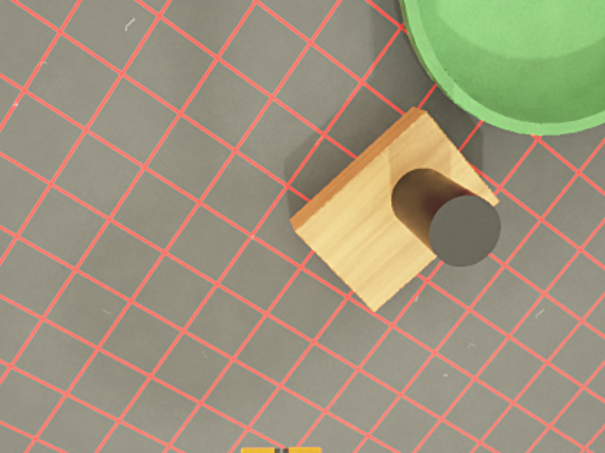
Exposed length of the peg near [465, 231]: 4.0 cm
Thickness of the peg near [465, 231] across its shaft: 2.2 cm
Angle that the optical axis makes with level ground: 71 deg
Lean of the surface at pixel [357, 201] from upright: 90 deg
